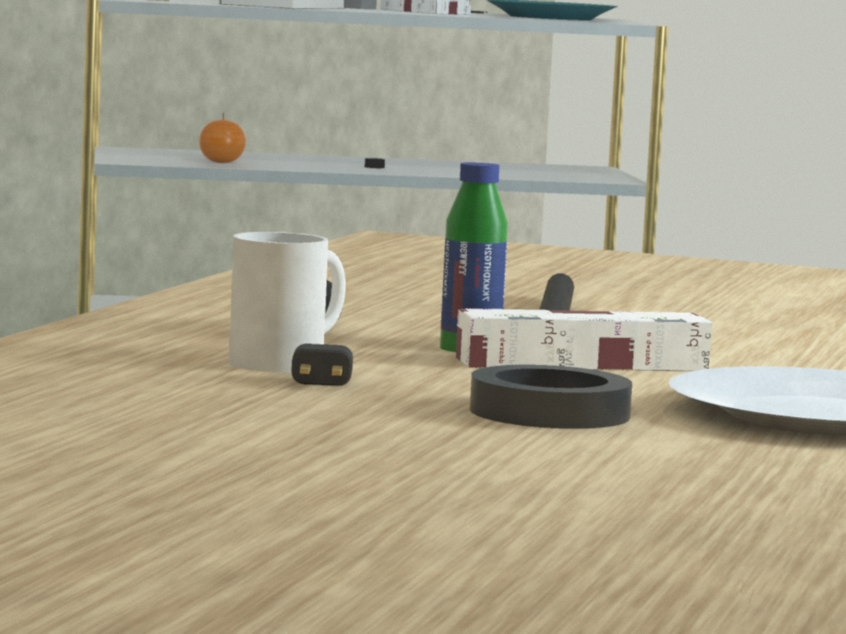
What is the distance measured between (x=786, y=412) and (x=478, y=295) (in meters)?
0.300

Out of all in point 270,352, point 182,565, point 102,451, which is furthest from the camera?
point 270,352

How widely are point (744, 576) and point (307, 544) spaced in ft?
0.728

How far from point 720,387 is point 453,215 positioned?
27.4cm

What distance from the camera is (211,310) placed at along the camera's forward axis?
2.089 meters

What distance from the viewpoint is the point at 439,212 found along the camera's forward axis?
7.135 m

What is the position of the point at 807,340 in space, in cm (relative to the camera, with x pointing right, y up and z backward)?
(31.7, -1.9, -208.6)

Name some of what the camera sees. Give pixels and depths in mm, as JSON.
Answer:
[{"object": "charger", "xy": [322, 364], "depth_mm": 1757}, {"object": "mug", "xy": [280, 297], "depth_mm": 1797}]

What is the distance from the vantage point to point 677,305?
2.264 metres

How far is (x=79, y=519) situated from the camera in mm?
1321

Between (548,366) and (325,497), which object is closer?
(325,497)

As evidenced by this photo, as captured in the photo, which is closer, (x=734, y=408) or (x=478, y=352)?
(x=734, y=408)

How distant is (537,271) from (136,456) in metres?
1.015

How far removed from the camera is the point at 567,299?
2110 millimetres

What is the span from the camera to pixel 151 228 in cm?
624.3

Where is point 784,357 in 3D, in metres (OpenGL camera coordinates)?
(0.284, -0.032, -1.992)

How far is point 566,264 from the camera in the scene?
252.2cm

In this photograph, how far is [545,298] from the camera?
2093 millimetres
